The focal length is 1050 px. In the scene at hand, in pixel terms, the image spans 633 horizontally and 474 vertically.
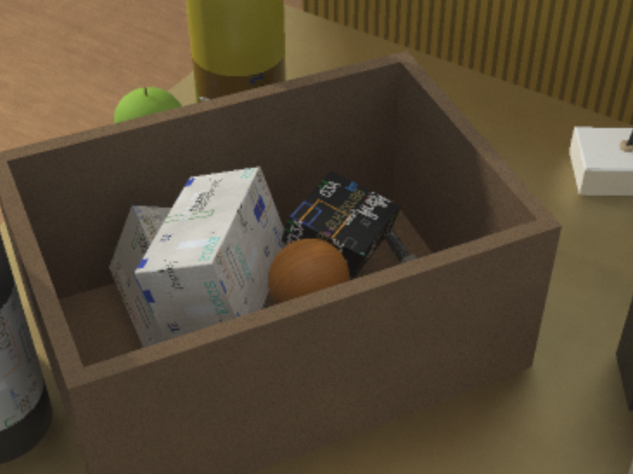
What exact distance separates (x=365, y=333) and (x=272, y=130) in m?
0.25

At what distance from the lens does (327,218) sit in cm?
87.2

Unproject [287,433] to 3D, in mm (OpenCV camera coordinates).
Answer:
(-22, 153, 821)

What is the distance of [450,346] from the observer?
83.8cm

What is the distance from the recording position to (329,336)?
0.76 metres

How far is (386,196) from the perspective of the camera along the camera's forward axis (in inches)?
41.85

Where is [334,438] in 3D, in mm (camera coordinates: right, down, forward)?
(15, 164, 853)

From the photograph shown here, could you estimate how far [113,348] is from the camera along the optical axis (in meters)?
0.93

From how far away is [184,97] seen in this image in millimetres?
1201

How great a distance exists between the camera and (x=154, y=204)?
37.22 inches

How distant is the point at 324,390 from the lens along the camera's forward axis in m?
0.80
